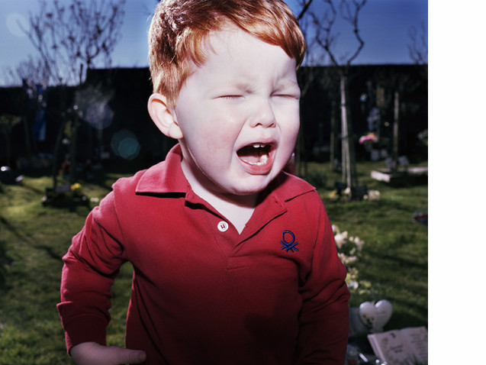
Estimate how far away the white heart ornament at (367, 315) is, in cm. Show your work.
Opposite edges: (362, 303), (371, 329)
Actual size: about 14.7 cm
Size in the image = sqrt((371 - 362)^2 + (329 - 303)^2) = 28 px
Focal length: about 450 px
Distance from the camera = focal length * actual size / size in the image = 450 * 14.7 / 28 = 236.2 cm
